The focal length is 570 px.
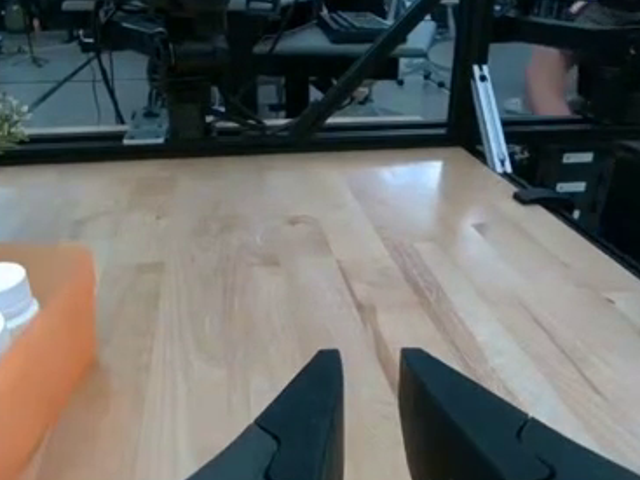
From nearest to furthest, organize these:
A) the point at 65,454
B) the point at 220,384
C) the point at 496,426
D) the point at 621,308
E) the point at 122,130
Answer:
the point at 496,426 → the point at 65,454 → the point at 220,384 → the point at 621,308 → the point at 122,130

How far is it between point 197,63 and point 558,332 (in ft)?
1.655

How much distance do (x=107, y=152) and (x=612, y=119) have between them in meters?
0.703

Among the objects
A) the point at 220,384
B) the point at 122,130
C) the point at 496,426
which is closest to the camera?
the point at 496,426

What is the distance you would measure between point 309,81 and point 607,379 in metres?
1.036

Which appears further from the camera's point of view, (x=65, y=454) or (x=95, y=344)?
(x=95, y=344)

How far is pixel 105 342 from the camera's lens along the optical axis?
1.206 feet

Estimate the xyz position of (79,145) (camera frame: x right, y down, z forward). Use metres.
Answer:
(-0.299, -0.116, 0.702)

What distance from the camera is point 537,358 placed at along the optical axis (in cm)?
35.8

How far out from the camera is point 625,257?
1.590 ft

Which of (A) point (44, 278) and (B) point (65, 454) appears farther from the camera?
(A) point (44, 278)

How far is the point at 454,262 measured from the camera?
0.472 metres

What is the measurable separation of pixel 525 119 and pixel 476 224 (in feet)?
1.126

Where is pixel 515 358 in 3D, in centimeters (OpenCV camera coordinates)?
(12.5, 7.6, 35.8)

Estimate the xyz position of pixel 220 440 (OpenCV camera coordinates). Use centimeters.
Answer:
(-5.2, 10.5, 29.1)

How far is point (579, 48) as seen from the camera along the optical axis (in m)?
0.789

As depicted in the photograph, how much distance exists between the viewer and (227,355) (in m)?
0.357

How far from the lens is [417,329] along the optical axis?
38.6cm

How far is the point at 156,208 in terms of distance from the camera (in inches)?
22.44

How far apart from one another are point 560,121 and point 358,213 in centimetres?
42.5

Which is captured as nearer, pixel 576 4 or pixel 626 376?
pixel 626 376

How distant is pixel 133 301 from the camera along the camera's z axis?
41.3 centimetres

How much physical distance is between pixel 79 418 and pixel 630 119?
2.728ft
